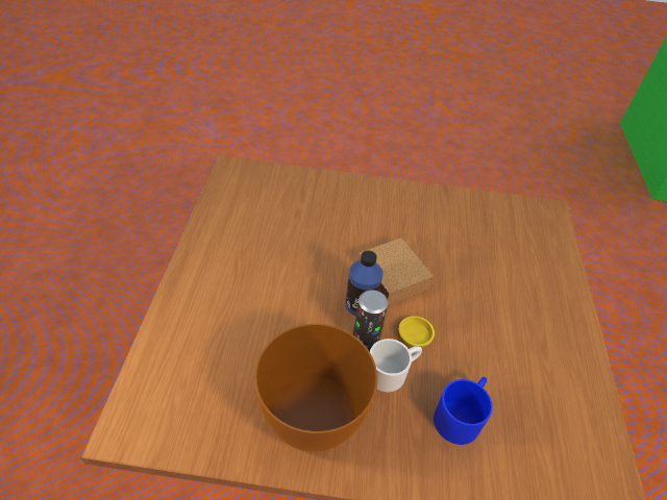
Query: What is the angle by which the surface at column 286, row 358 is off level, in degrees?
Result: 78 deg.
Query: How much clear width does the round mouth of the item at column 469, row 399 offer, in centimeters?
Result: 7.8cm.
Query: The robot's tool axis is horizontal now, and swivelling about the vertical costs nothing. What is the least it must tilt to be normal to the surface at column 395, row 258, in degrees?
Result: 90 deg.
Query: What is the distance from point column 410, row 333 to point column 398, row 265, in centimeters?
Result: 15.3cm.
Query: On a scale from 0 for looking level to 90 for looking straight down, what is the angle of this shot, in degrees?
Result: 47 deg.
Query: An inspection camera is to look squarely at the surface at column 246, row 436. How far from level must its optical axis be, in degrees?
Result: 90 deg.
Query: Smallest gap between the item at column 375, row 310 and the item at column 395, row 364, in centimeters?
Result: 1.5cm.
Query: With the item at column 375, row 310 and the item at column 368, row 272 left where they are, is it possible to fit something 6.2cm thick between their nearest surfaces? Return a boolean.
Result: False
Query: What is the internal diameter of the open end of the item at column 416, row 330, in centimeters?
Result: 6.3cm.
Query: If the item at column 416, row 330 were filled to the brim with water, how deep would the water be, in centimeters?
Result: 1.3cm.
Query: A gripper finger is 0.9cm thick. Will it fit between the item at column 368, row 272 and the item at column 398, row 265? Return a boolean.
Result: True
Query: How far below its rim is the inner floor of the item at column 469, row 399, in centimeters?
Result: 7.2cm.
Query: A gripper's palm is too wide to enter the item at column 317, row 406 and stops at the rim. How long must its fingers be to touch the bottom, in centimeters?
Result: 12.7cm.
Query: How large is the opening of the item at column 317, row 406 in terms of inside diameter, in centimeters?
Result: 18.9cm.
